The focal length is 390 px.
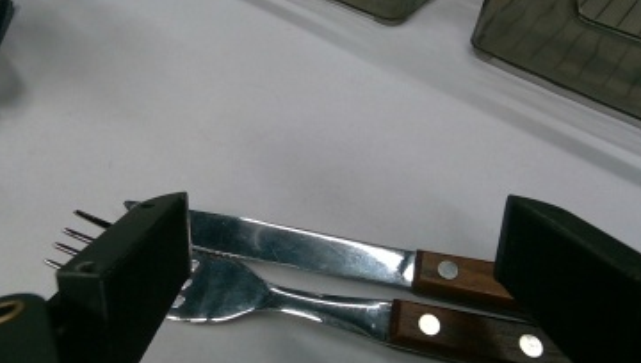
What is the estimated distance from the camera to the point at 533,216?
0.08 metres

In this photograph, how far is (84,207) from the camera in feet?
0.48

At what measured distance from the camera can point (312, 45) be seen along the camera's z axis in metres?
0.20

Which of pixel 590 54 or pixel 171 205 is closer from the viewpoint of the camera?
pixel 171 205

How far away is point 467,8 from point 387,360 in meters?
0.19

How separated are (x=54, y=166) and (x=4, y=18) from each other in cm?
14.2

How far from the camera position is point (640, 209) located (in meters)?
0.14

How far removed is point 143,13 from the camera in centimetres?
22.7

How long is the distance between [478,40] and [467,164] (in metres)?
0.07

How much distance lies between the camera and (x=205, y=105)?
178 millimetres

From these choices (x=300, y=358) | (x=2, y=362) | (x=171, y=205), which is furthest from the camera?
(x=300, y=358)

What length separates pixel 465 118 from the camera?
16.8cm

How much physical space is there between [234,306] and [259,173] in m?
0.06

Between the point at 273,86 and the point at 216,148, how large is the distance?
4.4cm

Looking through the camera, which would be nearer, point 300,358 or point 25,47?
point 300,358

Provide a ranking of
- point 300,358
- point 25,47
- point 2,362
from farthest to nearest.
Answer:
point 25,47 → point 300,358 → point 2,362

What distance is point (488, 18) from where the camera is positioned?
177 millimetres

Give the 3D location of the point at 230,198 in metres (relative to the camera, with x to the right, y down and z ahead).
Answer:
(-0.035, 0.006, 0.148)

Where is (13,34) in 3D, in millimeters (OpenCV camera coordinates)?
(-182, -87, 220)

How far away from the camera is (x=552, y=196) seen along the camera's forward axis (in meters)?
0.14

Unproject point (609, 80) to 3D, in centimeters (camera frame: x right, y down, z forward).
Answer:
(11.7, -4.1, 16.1)

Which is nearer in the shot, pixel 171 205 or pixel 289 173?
pixel 171 205
